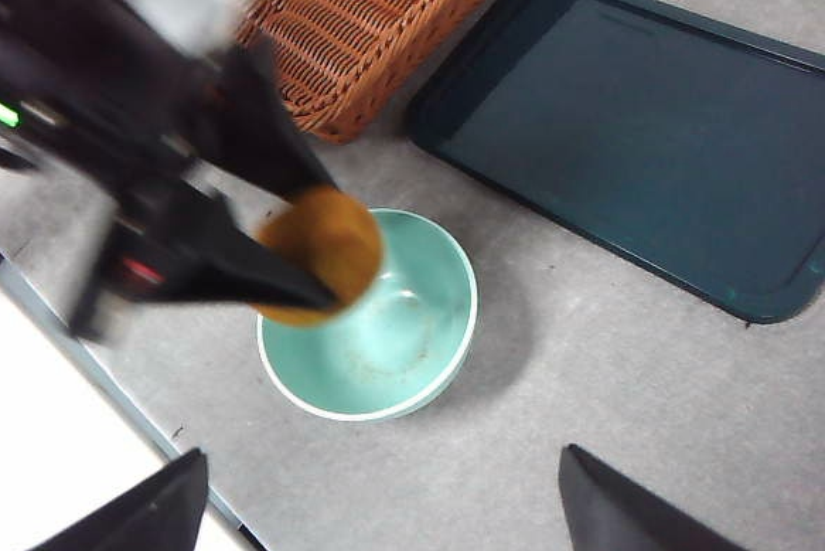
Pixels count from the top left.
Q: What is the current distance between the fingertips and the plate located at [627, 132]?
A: About 33.2 cm
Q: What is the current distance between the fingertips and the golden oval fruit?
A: About 14.3 cm
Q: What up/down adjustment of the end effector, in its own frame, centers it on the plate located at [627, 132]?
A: 3.4 cm up
